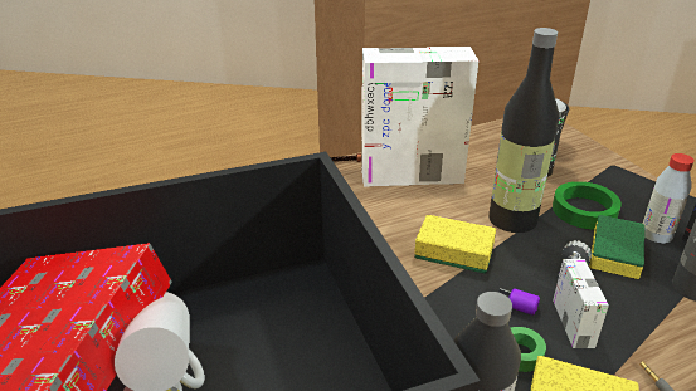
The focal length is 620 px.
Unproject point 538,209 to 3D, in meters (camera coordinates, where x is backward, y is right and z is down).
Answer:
(-0.928, 0.289, 0.021)

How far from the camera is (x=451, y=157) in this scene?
3.368ft

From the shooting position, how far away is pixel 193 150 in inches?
108.06

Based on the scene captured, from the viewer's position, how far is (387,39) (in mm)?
1899

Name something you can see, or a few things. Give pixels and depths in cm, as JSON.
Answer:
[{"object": "box", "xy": [579, 303], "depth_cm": 71.9}, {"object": "sponge", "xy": [454, 243], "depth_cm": 86.2}]

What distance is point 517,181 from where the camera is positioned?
2.920 ft

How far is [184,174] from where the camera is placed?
8.453 ft

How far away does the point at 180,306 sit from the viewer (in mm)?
668

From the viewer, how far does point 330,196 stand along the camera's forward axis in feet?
2.563

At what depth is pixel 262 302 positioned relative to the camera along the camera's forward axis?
2.663ft

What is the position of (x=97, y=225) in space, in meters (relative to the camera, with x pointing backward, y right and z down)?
(-0.738, -0.295, 0.036)
